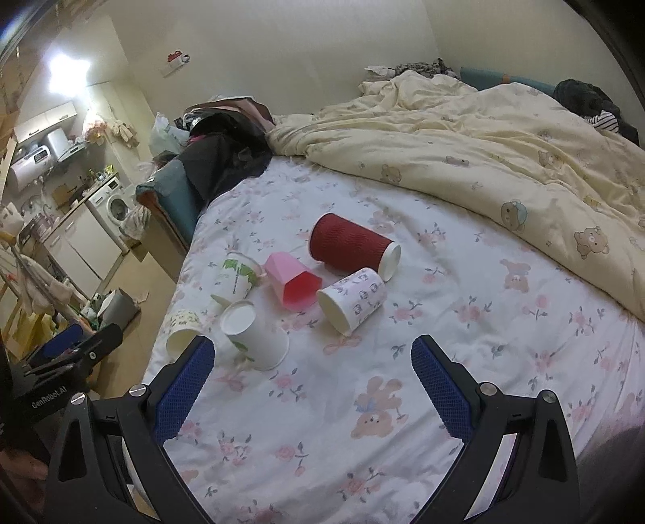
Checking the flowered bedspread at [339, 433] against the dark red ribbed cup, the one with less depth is the flowered bedspread.
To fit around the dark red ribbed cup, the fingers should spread 73 mm.
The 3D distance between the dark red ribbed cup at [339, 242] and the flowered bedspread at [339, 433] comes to 256 mm.
